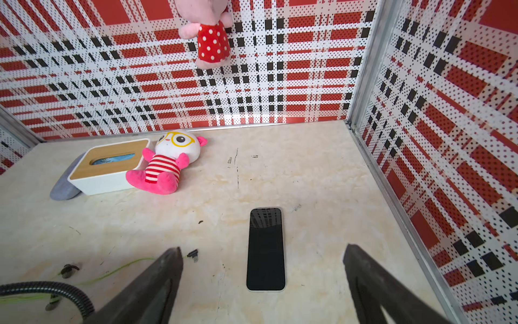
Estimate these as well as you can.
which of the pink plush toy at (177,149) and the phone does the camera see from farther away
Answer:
Probably the pink plush toy.
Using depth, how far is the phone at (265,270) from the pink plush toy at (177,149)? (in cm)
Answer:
I get 34.6 centimeters.
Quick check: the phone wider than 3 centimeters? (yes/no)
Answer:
yes
